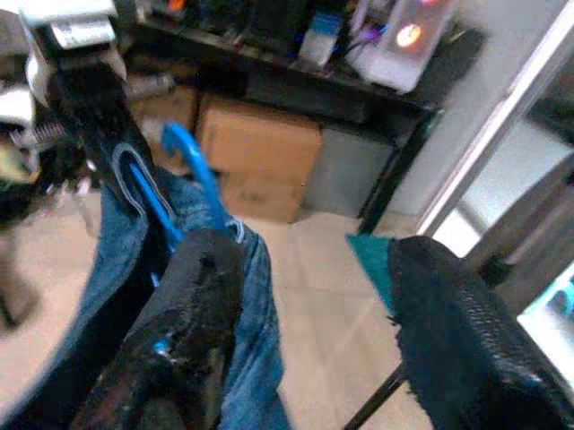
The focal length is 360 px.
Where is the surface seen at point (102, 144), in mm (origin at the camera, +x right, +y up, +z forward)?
(-125, 45, 243)

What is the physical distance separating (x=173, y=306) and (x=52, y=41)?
226 mm

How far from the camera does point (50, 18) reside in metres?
0.20

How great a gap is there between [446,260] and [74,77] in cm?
25.9

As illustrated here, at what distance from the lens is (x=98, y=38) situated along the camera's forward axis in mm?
226

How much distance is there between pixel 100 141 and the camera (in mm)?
243

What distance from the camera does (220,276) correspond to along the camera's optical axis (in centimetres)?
7.4

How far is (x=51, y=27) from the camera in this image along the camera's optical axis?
209 millimetres

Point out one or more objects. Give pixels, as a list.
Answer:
- hook (194, 166)

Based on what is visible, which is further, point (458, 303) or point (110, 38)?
point (110, 38)

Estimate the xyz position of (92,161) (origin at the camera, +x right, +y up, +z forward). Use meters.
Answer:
(-0.134, 0.034, 0.247)

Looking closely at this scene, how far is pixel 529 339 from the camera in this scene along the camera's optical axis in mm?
66

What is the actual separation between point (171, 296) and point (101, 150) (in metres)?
0.21

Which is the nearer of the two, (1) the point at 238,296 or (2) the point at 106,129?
(1) the point at 238,296

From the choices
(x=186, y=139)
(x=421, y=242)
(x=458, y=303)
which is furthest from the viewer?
(x=186, y=139)

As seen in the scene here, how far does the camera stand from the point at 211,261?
0.08 m

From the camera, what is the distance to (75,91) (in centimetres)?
23.7

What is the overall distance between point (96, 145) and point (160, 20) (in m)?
1.13
